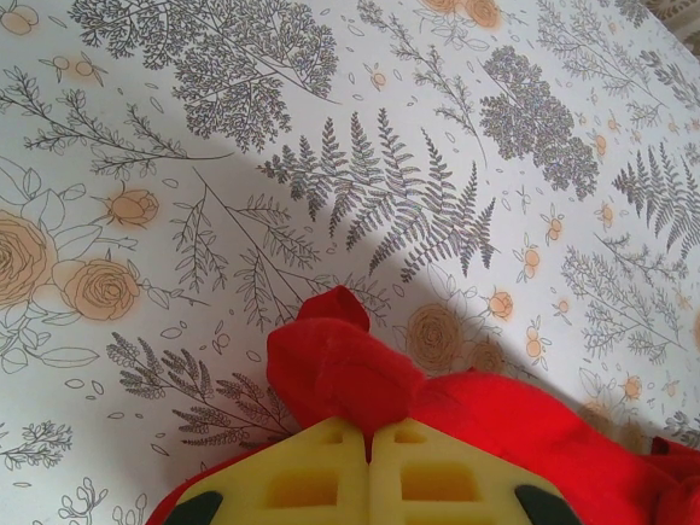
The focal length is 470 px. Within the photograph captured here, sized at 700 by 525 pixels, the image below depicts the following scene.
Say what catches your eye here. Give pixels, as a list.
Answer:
- t-shirt (337, 366)

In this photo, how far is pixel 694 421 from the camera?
0.37 meters

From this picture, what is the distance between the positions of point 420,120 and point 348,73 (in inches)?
2.12

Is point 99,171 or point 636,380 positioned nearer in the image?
point 99,171

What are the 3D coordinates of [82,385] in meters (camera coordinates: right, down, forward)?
(-0.112, 0.052, 0.197)

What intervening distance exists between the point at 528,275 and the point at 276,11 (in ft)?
0.74

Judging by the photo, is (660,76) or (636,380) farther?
(660,76)

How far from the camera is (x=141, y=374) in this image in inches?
8.15

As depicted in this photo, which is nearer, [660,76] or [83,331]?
[83,331]

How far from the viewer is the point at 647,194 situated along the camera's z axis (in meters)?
0.39

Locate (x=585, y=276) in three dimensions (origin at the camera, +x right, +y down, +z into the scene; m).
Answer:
(0.174, 0.011, 0.342)

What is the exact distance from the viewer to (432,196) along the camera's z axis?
0.956 ft

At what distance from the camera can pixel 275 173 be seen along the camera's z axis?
24.9cm

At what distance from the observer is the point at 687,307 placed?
0.39 m

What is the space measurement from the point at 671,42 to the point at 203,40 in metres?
0.45

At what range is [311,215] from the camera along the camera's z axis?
254 millimetres

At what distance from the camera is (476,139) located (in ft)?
1.03

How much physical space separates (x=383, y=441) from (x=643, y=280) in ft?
1.23
